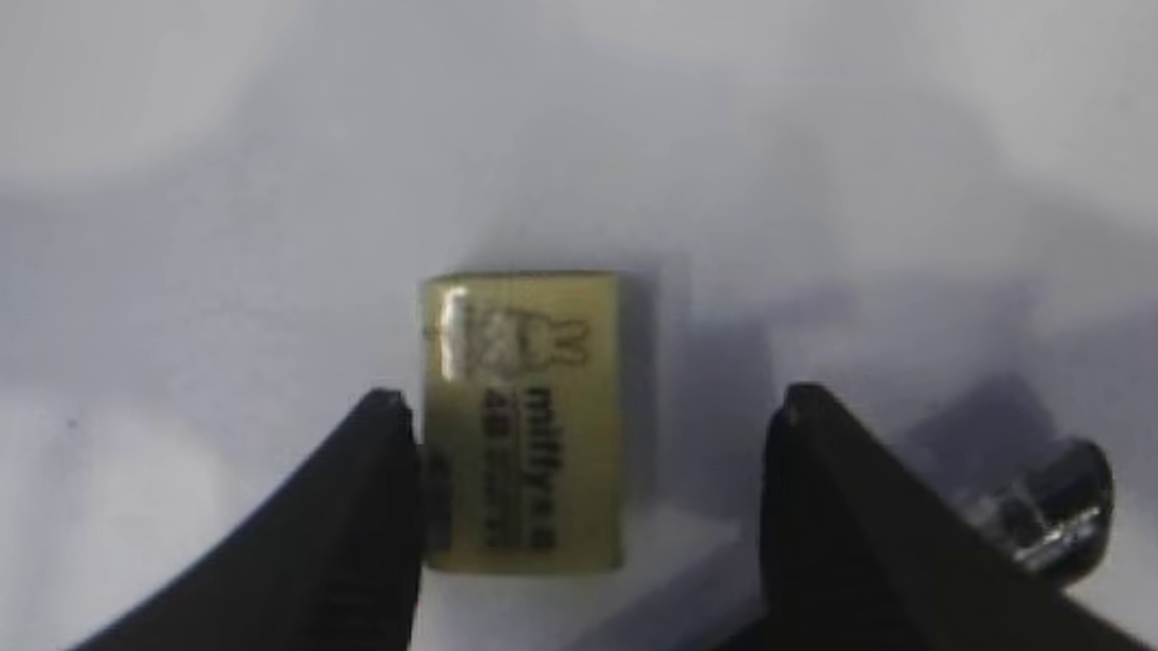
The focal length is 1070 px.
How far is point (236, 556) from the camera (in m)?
0.083
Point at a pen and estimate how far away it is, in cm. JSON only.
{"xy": [1037, 495], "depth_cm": 11.4}
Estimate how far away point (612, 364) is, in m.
0.113
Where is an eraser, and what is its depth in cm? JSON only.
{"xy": [525, 421], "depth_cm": 11.4}
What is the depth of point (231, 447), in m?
0.131
